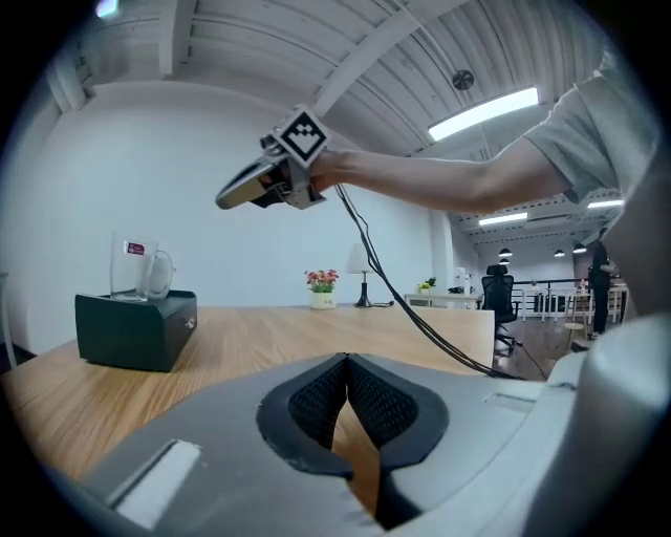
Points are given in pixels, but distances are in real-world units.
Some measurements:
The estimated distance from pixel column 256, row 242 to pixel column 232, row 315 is 66.8 cm.
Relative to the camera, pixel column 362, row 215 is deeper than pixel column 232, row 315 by 103.0 cm.
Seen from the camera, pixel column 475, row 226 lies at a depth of 280.1 cm.
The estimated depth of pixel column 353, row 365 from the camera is 9.1 cm.
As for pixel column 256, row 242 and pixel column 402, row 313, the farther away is pixel column 256, row 242.
